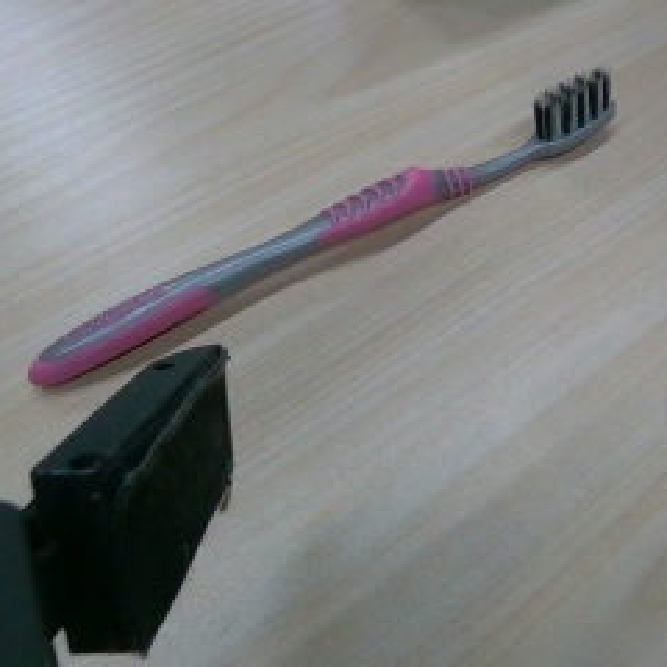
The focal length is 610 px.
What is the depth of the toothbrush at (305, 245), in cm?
17.5
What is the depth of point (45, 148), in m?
0.201
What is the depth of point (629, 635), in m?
0.118
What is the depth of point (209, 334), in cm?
15.9
